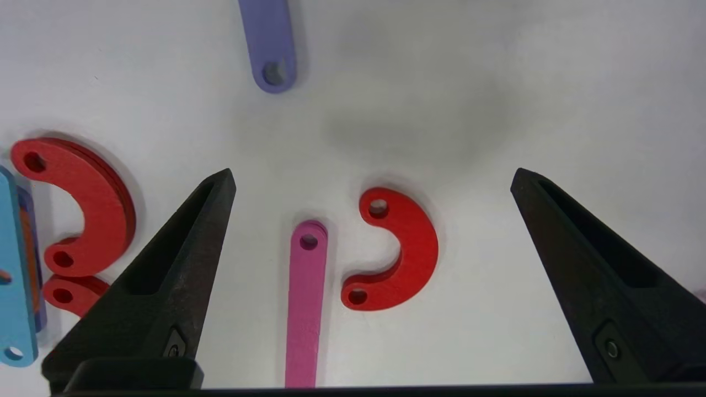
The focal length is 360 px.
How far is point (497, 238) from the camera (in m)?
0.182
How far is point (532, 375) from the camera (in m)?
0.217
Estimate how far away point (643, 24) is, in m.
0.148
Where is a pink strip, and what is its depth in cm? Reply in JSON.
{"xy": [310, 239], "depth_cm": 18.1}
